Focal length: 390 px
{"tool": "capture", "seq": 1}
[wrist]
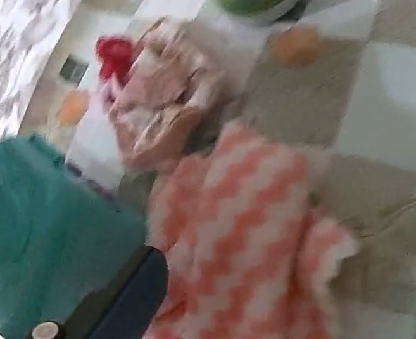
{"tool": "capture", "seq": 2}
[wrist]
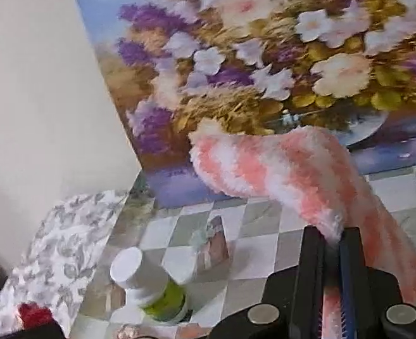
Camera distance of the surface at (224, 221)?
57.5 centimeters
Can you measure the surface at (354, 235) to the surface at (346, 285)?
2.2 centimeters
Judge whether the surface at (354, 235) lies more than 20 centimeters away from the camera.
Nope
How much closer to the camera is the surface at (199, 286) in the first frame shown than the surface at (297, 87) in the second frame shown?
31.9 centimeters
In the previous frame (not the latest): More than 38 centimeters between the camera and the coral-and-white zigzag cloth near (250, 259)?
Nope
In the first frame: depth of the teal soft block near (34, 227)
14.4 centimeters
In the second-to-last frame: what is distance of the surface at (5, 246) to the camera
15.0 centimeters
